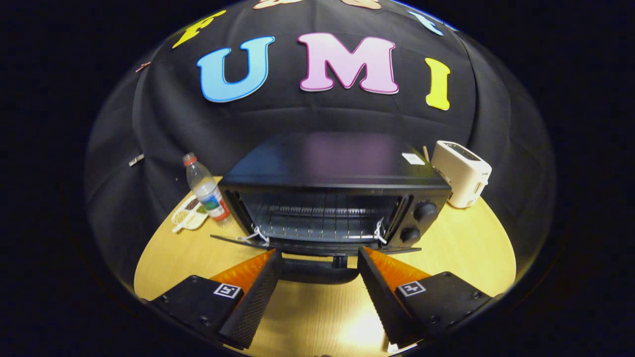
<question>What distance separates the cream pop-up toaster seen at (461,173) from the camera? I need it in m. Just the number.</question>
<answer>0.336</answer>
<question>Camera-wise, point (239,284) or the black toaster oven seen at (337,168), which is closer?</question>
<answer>point (239,284)</answer>
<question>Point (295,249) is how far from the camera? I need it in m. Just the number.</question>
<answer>0.266</answer>
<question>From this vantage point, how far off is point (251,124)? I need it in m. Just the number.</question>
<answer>0.531</answer>
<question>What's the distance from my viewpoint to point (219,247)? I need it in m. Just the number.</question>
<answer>0.280</answer>
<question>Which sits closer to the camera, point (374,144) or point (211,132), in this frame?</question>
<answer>point (374,144)</answer>
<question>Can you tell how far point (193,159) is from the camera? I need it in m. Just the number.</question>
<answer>0.241</answer>
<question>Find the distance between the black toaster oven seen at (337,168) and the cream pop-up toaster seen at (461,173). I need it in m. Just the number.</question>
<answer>0.400</answer>
